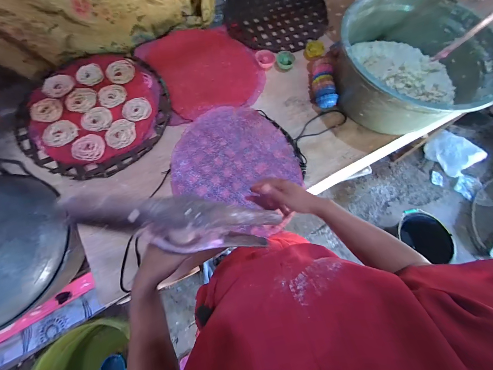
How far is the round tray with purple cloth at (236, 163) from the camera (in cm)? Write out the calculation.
Edges: (170, 163), (301, 163)
Physical size ~ 35.5 cm
Size in the image = 301 - 170 = 131 px
Focal length ~ 210 px
Depth = focal length * physical size / size in the image = 210 * 35.5 / 131 = 56.9 cm
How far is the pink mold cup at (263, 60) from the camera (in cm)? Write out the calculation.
Edges: (255, 57), (275, 57)
Physical size ~ 6.6 cm
Size in the image = 275 - 255 = 20 px
Depth = focal length * physical size / size in the image = 210 * 6.6 / 20 = 69.3 cm
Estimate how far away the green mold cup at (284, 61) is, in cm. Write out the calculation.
Edges: (285, 51), (285, 71)
Physical size ~ 6.6 cm
Size in the image = 71 - 51 = 20 px
Depth = focal length * physical size / size in the image = 210 * 6.6 / 20 = 69.3 cm
